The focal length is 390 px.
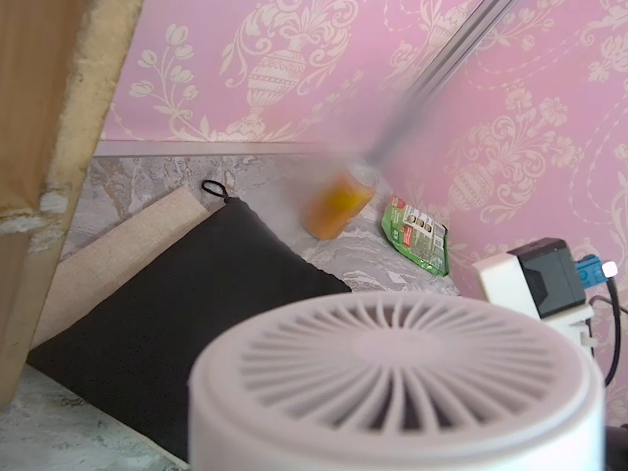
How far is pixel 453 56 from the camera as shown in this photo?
2.236 feet

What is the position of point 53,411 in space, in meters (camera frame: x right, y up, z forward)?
(-0.182, -0.117, 0.342)

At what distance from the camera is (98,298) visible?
396 mm

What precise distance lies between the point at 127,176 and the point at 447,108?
55.0 centimetres

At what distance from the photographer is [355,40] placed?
1.851 feet

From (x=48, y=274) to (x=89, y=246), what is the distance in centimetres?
20.8

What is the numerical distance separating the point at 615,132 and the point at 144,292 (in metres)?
0.663

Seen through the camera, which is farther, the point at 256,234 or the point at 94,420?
the point at 256,234

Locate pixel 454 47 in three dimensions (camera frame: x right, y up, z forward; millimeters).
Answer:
(260, 327, 672)

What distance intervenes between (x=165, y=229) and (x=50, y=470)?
21.0cm

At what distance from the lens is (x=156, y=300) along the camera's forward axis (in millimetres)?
404

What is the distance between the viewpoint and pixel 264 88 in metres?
0.563

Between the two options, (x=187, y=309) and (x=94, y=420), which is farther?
(x=187, y=309)

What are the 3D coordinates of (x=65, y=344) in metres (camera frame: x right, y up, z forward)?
(-0.182, -0.075, 0.354)

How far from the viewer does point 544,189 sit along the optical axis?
62.1 cm

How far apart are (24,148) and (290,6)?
37.6 cm

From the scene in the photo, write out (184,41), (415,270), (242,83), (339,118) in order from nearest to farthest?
(184,41)
(242,83)
(415,270)
(339,118)

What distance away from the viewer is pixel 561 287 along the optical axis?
0.564ft

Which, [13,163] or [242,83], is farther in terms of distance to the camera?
[242,83]

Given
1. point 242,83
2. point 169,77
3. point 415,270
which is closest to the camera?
point 169,77

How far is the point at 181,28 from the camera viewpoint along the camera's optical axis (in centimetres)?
43.3

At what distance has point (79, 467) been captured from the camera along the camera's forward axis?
0.332 m

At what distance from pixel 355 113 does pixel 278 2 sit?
302mm
